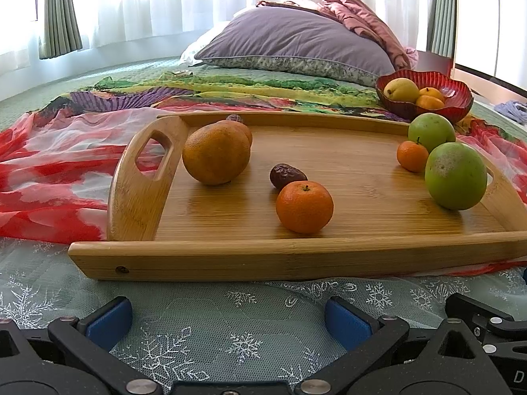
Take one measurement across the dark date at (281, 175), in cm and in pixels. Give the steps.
Actual size ≈ 2.3 cm
Edges: (270, 180), (298, 169)
Size in pixels = sqrt((298 - 270)^2 + (180 - 169)^2) = 30 px
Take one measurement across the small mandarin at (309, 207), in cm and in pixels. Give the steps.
Actual size ≈ 3.7 cm
Edges: (275, 207), (334, 207)
Size in pixels = 334 - 275 = 59 px
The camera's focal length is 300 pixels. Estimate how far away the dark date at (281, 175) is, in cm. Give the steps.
Distance = focal length * actual size / size in pixels = 300 * 2.3 / 30 = 23.0 cm
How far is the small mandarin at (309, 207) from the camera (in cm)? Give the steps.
Distance = focal length * actual size / size in pixels = 300 * 3.7 / 59 = 18.8 cm
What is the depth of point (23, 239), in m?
0.192
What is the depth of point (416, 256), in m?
0.148
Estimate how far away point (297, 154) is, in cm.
28.2
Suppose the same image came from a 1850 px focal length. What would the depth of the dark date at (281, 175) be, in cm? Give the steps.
Distance = focal length * actual size / size in pixels = 1850 * 2.3 / 30 = 141.8 cm
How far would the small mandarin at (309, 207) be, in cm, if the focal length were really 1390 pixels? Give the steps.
Distance = focal length * actual size / size in pixels = 1390 * 3.7 / 59 = 87.2 cm
